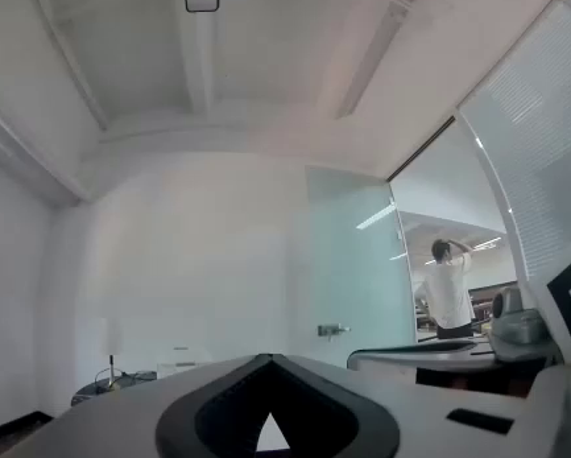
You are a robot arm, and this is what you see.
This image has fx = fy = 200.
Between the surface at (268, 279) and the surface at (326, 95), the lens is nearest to the surface at (268, 279).
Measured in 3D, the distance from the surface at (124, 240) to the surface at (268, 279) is 1.15 m.
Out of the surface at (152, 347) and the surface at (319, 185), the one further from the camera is the surface at (319, 185).
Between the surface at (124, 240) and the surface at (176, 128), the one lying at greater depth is the surface at (176, 128).
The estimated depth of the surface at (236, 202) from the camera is 1.54 m.
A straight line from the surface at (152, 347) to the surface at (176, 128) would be 2.07 m long.
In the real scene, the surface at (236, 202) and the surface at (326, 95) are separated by 1.75 m, point to point.
